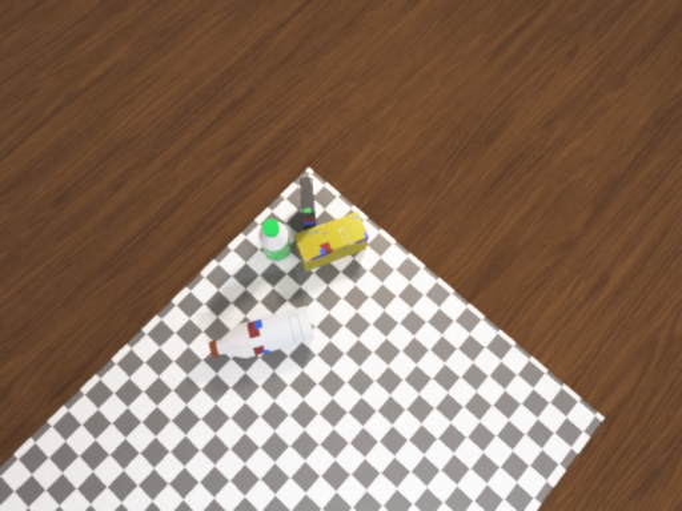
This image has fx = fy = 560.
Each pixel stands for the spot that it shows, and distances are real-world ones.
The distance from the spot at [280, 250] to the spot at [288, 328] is 5.6 in.
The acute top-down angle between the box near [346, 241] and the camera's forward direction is 66°.
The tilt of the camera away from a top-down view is 17°.
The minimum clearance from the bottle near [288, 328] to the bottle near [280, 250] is 4.1 in.
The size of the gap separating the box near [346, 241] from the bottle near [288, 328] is 3.0 in.
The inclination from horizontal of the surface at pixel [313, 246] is 0°.
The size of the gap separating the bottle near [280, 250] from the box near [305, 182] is 1.3 in.
